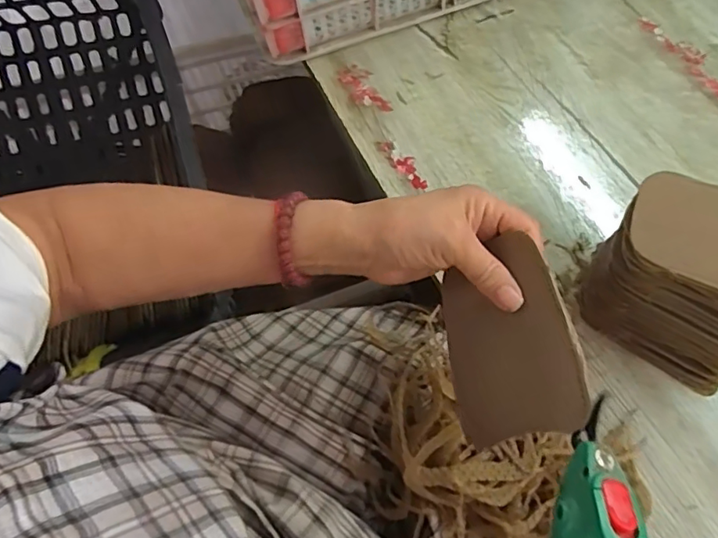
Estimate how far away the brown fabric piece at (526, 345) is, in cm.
31.4
